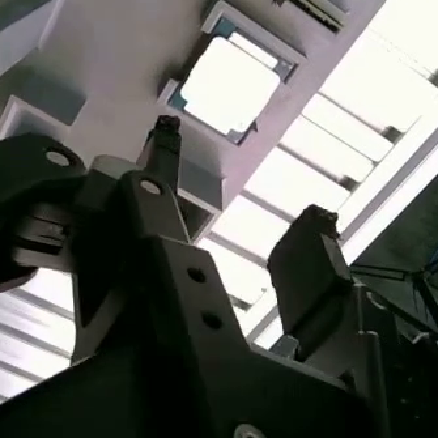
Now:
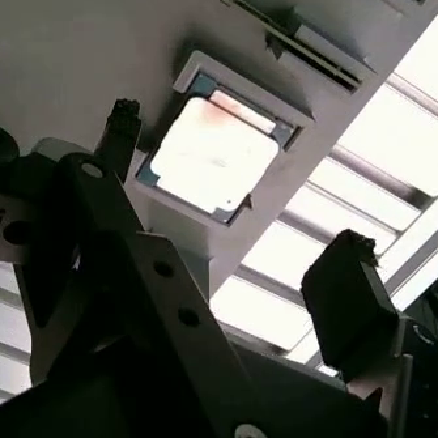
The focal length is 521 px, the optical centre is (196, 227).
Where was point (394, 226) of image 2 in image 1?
[371, 157]
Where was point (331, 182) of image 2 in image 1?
[321, 116]
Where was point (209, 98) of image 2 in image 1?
[228, 38]
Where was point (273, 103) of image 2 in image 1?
[277, 44]
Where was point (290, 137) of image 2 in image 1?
[289, 73]
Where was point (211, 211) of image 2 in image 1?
[226, 132]
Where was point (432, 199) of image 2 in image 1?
[401, 134]
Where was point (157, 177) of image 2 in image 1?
[185, 102]
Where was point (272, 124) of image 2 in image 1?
[275, 61]
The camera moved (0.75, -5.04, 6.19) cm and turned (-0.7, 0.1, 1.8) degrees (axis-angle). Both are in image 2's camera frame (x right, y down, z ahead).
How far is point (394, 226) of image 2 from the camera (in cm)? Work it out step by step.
Match in image 1: (371, 157)
Lens distortion: small
With the camera's turn undone = (371, 157) rotated by (0.7, -0.1, -1.8) degrees = (368, 145)
Disparity in y = 145 - 226 = -81 px
Pixels from centre = 145 - 227 = -82 px
Depth = (focal length · move down - pixels from centre · move ahead) / disparity = (521 · (-5.04) - (-82) · 6.19) / (-81) = (-2625.84 - (-507.58)) / (-81) = -2118.26 / (-81) = 26.2 cm
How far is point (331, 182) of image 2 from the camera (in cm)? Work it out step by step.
Match in image 1: (321, 116)
Lens distortion: small
With the camera's turn undone = (321, 116) rotated by (0.7, -0.1, -1.8) degrees = (317, 106)
Disparity in y = 106 - 182 = -76 px
Pixels from centre = 106 - 227 = -121 px
Depth = (focal length · move down - pixels from centre · move ahead) / disparity = (521 · (-5.04) - (-121) · 6.19) / (-76) = (-2625.84 - (-748.99)) / (-76) = -1876.85 / (-76) = 24.7 cm
